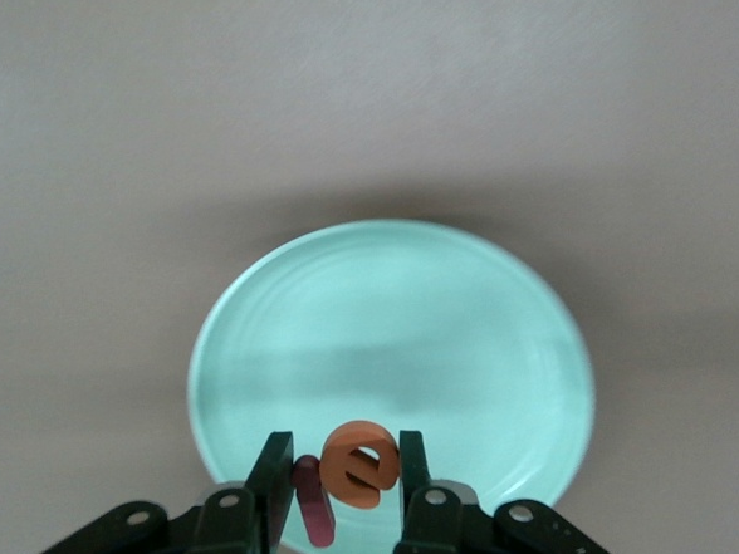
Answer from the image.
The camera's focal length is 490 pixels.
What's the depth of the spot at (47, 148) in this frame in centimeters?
About 24.0 cm
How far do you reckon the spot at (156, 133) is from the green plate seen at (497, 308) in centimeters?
About 18.6 cm
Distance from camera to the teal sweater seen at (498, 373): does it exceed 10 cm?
Not in frame
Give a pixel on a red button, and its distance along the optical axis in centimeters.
Can't see any red button
